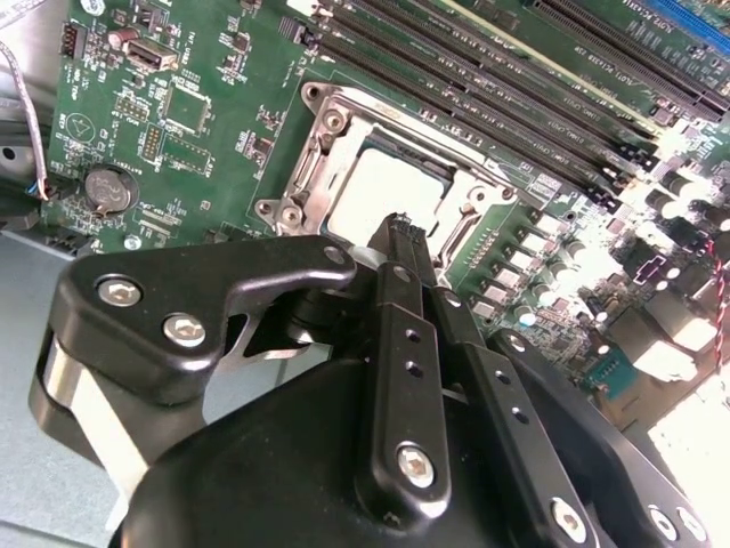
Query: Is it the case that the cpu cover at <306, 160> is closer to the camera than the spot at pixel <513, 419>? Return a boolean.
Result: false
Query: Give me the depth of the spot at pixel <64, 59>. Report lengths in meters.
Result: 0.181
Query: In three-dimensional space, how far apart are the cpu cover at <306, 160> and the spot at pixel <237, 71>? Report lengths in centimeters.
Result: 4.4
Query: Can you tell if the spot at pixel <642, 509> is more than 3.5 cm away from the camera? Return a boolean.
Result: true
